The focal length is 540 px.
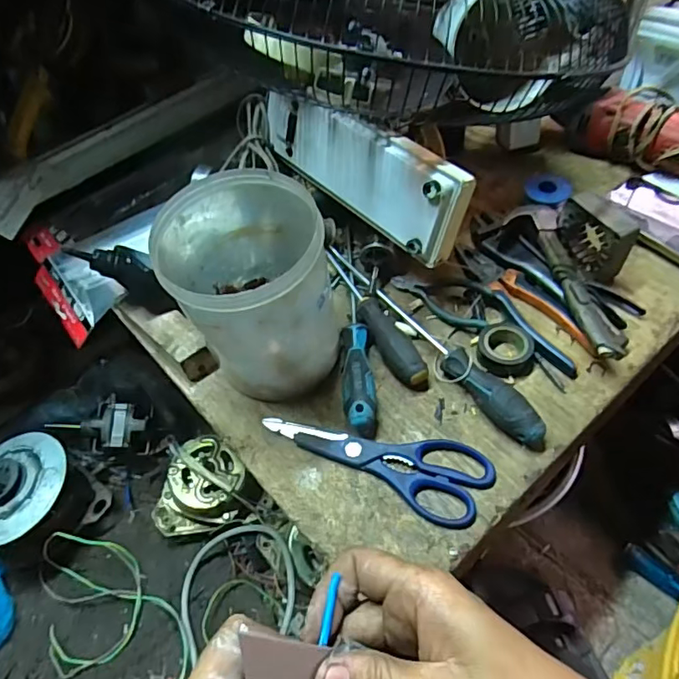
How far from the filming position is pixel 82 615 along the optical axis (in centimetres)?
73.3

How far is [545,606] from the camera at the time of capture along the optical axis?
659 millimetres

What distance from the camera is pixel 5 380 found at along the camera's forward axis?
795 mm

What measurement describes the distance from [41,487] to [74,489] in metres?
0.045

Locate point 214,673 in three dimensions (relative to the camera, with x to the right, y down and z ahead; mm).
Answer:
(-50, 135, 217)

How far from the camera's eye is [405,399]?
0.523 m

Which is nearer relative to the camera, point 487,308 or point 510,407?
point 510,407

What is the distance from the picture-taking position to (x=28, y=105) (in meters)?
0.602

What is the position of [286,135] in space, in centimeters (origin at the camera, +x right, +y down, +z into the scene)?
(-6.2, -23.8, 62.8)

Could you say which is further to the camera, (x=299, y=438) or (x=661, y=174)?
(x=661, y=174)

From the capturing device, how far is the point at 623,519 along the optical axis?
716 millimetres

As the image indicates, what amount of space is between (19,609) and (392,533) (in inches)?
23.34

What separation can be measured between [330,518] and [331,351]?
0.523 feet

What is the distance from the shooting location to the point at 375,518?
45.9 cm

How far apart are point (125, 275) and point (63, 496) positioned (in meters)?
0.361

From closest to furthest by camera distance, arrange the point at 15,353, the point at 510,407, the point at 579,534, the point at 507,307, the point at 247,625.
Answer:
1. the point at 247,625
2. the point at 510,407
3. the point at 507,307
4. the point at 579,534
5. the point at 15,353

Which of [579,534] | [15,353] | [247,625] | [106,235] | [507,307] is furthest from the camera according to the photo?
[15,353]

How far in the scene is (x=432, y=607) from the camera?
227mm

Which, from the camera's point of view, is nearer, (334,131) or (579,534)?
(334,131)

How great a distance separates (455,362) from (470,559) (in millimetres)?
375

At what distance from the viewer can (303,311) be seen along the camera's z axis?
43.2 centimetres

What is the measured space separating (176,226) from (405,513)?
0.313 meters

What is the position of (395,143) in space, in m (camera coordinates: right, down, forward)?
(0.053, -0.188, 0.517)
